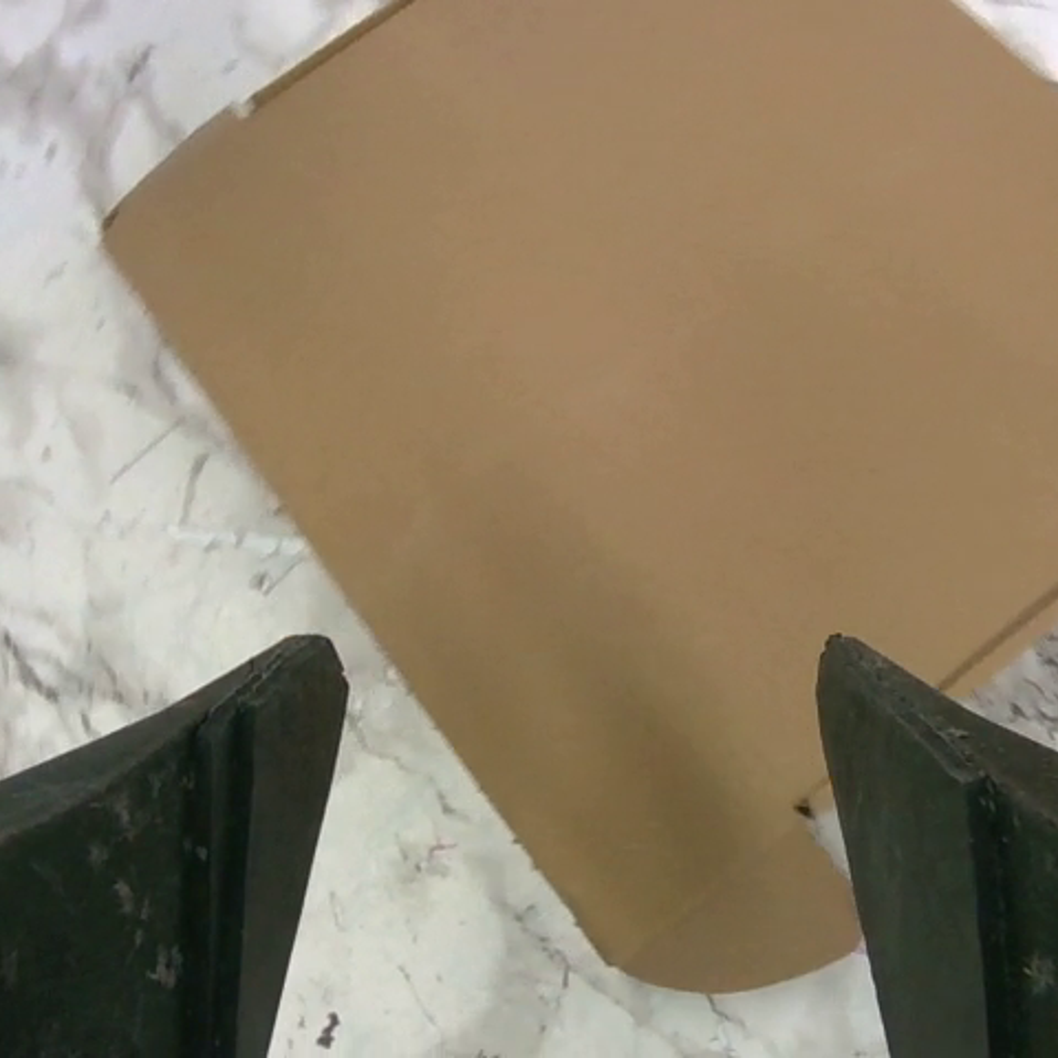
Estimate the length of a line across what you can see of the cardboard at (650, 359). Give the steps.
Physical size ≈ 25.8 cm
Endpoints: (315, 58), (995, 669)
Size in pixels = sqrt((995 - 315)^2 + (669 - 58)^2) = 914 px
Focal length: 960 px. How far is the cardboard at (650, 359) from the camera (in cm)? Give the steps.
Distance from the camera = focal length * physical size / size in pixels = 960 * 25.8 / 914 = 27.1 cm
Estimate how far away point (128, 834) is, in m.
0.085
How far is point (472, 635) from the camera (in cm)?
24.3
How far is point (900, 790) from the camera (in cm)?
10.7
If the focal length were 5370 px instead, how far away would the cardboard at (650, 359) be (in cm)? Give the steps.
Distance from the camera = focal length * physical size / size in pixels = 5370 * 25.8 / 914 = 151.6 cm
